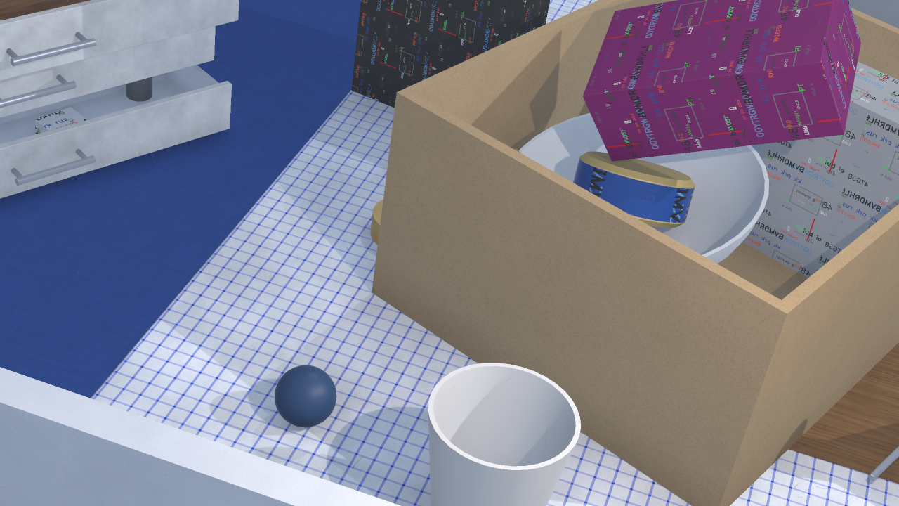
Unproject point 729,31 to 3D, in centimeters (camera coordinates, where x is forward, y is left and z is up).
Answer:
(94.5, -18.8, 14.9)

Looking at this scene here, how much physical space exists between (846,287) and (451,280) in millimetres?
264

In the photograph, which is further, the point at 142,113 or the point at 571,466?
the point at 142,113

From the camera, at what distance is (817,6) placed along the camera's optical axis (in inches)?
36.39

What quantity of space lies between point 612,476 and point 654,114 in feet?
0.80

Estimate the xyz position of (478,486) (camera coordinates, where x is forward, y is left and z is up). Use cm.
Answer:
(78.7, -1.6, -13.1)

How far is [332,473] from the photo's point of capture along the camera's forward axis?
88.2cm

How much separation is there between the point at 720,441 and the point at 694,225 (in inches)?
8.47

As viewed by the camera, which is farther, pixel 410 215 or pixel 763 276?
pixel 763 276

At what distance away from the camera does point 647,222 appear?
3.212 ft

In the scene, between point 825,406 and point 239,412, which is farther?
point 825,406

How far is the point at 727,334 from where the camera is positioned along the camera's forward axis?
0.82 metres

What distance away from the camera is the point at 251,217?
1087 mm

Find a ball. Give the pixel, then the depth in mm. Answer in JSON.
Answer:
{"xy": [305, 396], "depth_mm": 886}

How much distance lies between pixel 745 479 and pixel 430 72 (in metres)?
0.47

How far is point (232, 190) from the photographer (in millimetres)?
2217

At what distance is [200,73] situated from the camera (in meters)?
2.33

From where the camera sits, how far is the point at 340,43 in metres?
2.64
